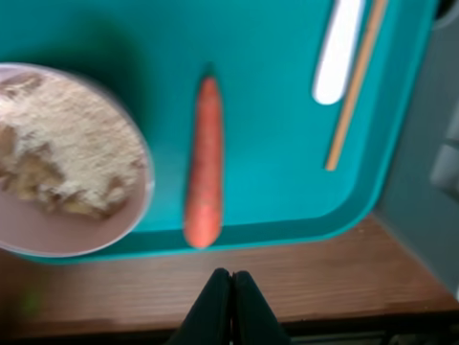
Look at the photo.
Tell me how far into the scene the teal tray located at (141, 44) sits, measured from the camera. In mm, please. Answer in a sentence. The depth of the teal tray located at (141, 44) is 187 mm.
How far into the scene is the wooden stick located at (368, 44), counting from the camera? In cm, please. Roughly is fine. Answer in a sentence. From the lens, the wooden stick located at (368, 44) is about 20 cm away.
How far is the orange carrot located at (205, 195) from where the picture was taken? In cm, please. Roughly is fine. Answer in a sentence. From the lens, the orange carrot located at (205, 195) is about 22 cm away.
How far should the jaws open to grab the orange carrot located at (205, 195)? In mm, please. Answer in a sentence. The width across the orange carrot located at (205, 195) works out to 21 mm.
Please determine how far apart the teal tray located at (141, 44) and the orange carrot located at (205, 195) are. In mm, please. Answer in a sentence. The distance from the teal tray located at (141, 44) to the orange carrot located at (205, 195) is 105 mm.
